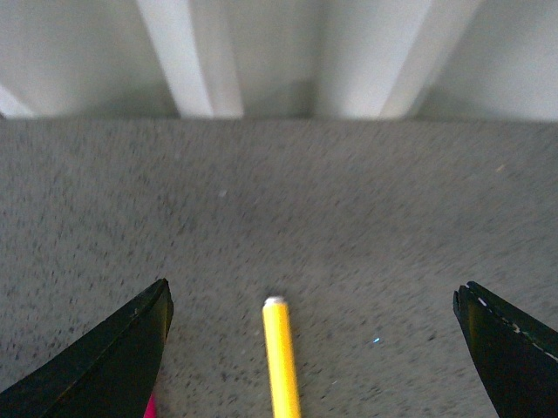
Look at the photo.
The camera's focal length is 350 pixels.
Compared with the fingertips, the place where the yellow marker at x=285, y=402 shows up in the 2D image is lower.
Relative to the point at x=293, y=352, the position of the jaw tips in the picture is higher.
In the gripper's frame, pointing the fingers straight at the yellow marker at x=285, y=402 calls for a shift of 0.004 meters left and 0.135 meters down.
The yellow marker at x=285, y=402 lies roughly 0.143 meters from the fingertips.
